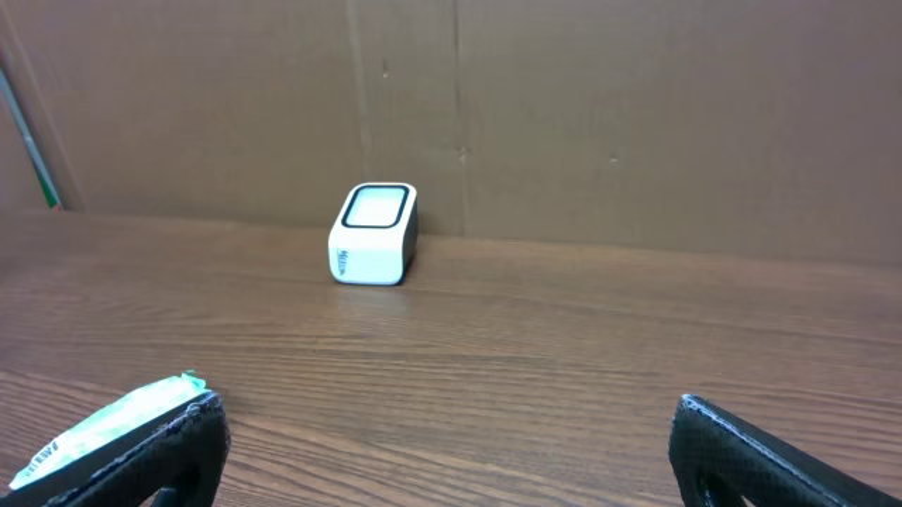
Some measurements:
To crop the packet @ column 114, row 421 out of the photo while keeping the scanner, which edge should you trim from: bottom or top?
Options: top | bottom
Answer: bottom
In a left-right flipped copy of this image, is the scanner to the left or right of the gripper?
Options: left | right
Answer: right
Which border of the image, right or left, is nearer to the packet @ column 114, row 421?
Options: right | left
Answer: left
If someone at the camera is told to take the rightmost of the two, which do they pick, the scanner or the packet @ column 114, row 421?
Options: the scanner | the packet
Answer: the scanner
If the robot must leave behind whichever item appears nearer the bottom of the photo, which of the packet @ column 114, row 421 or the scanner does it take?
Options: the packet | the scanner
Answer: the scanner
